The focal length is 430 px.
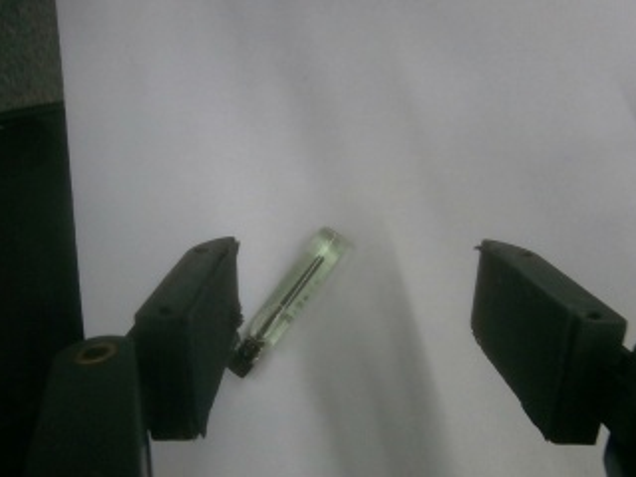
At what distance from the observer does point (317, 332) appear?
13.5 centimetres

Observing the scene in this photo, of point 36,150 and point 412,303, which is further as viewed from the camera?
point 36,150

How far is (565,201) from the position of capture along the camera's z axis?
0.484 ft

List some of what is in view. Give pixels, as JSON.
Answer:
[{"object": "small clear tube", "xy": [297, 295]}]

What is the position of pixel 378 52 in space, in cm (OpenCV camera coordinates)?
(2.3, -7.0, 16.3)

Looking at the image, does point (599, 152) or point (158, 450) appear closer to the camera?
point (158, 450)

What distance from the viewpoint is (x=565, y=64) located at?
163 mm

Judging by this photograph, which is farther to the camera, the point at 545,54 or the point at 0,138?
the point at 0,138

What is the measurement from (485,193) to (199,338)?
11.3 cm

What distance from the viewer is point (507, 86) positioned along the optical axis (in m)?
0.160

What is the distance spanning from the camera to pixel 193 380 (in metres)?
0.069

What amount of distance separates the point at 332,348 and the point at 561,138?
0.110 metres

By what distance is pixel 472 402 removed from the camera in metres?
0.129

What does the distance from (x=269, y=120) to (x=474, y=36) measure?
0.086 meters

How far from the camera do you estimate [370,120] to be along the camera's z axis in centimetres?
15.5

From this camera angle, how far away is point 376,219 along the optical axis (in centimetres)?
14.5

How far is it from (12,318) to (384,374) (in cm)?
15.0

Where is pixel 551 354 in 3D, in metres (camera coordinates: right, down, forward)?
(0.039, 0.019, 0.071)
